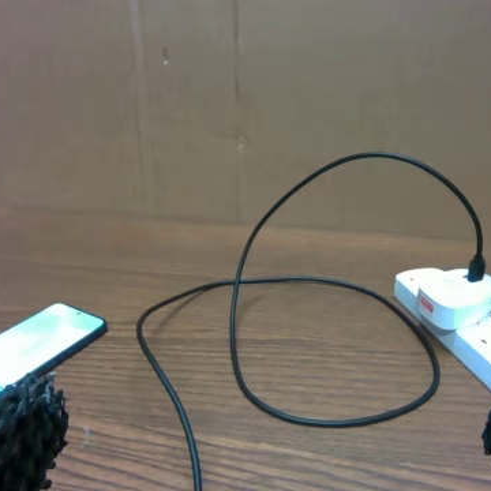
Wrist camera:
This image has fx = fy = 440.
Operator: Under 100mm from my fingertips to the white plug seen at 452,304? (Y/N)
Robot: N.
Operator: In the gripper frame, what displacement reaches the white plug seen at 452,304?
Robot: 138mm right, 129mm down, 245mm forward.
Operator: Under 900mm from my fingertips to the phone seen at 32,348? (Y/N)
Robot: Y.
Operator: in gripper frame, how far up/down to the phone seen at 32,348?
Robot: 171mm down.
